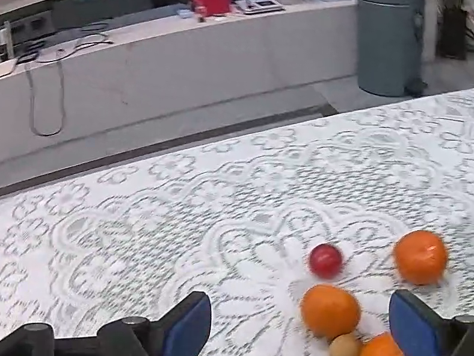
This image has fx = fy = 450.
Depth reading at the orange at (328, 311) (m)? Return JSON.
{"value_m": 0.317}

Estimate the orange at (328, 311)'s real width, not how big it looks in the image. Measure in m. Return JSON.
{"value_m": 0.045}

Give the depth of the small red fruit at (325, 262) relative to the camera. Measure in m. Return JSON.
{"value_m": 0.380}

